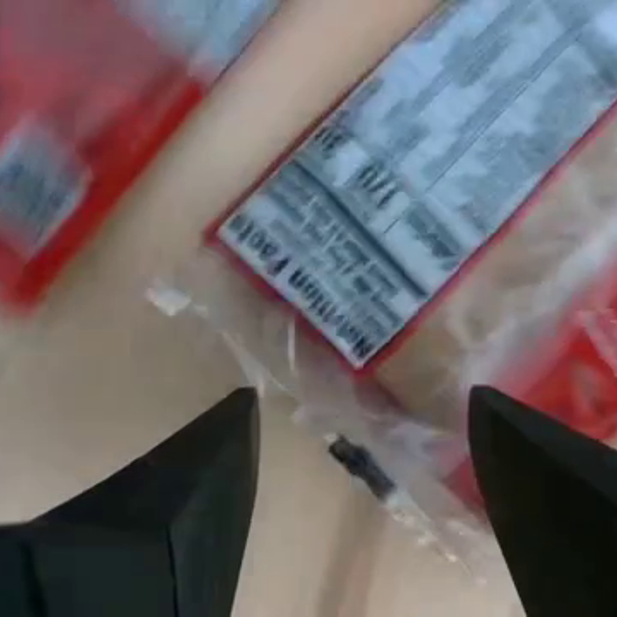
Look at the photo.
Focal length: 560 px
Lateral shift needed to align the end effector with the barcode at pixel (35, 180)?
2.2 in to the left
